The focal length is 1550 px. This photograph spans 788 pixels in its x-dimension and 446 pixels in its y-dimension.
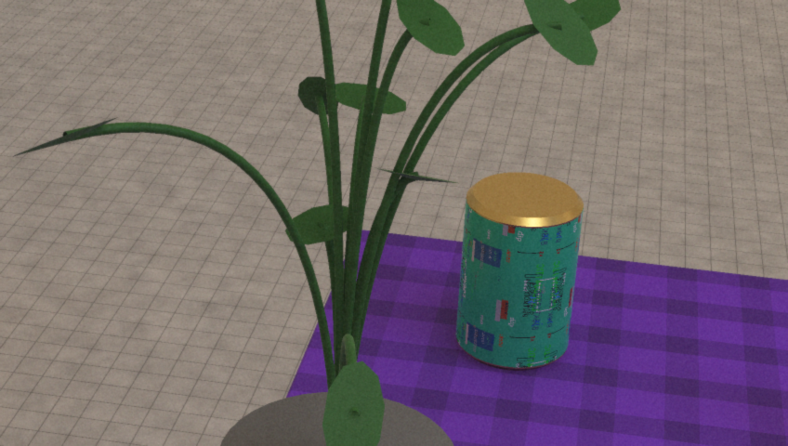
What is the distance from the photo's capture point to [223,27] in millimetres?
4061

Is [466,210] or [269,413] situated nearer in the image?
[269,413]

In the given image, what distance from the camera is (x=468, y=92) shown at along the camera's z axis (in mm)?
3734

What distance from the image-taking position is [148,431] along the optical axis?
241.4cm

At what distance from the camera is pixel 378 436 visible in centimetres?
54.0

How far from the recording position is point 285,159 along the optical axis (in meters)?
3.34

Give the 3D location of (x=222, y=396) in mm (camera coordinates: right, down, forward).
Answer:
(-278, 281, 2511)

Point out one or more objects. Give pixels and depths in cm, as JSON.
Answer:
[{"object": "can", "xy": [518, 269], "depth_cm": 95.8}]

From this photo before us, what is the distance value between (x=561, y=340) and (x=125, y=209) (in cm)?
219.4

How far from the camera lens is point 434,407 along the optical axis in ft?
3.13

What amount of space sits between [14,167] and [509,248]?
2451mm

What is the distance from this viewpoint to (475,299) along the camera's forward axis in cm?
98.2

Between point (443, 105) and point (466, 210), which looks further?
point (466, 210)

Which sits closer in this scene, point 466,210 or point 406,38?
point 406,38

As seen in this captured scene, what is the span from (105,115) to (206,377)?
1.13 meters

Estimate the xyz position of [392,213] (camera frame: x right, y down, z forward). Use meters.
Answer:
(-0.001, -0.004, 0.679)

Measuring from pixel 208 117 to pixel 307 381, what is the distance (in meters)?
2.60

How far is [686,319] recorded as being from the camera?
1.06 m
